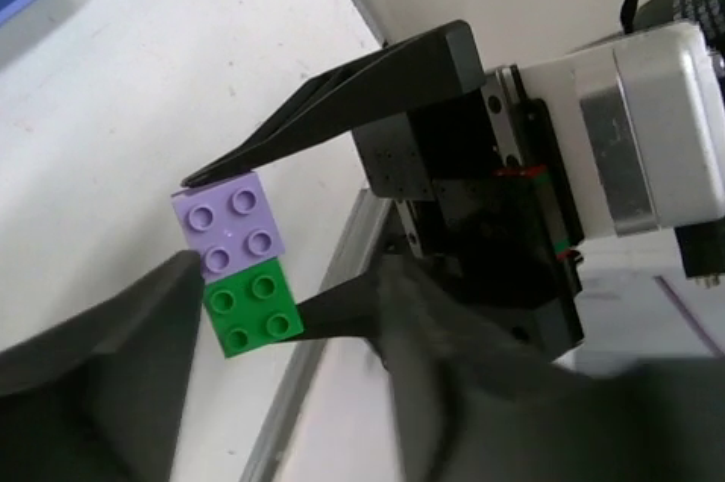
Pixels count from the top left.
To put the green brick near x=252, y=308 at the image centre by sliding the object itself, should it move left or right?
Answer: Right.
If the left and right halves of the photo were swapped, would the lilac brick near x=225, y=217 end up in the right half?
Answer: Yes.
Pushing a blind up over this picture from the bottom, which disappears first: the green brick near x=252, y=308 or the lilac brick near x=225, y=217?
Answer: The green brick.
